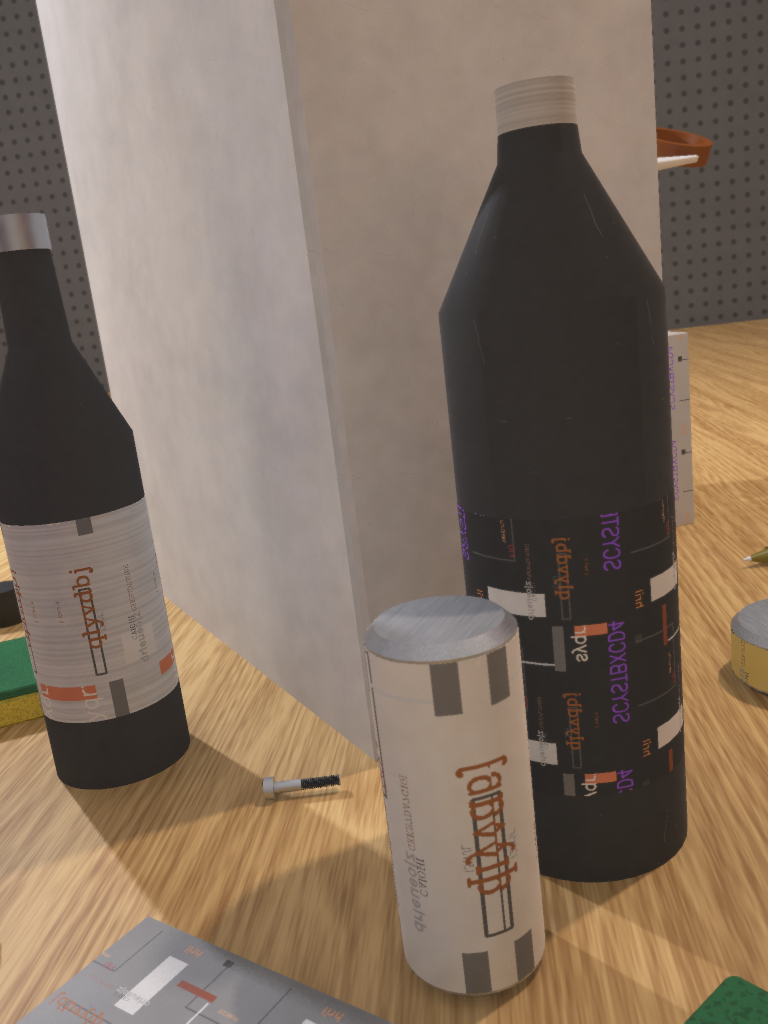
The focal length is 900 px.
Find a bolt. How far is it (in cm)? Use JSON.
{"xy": [296, 785], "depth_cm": 45.6}
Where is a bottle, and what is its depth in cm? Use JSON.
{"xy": [572, 488], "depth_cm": 32.8}
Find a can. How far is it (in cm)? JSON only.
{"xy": [457, 791], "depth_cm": 29.3}
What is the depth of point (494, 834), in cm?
29.9
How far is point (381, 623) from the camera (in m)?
0.309
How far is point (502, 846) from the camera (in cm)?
30.2
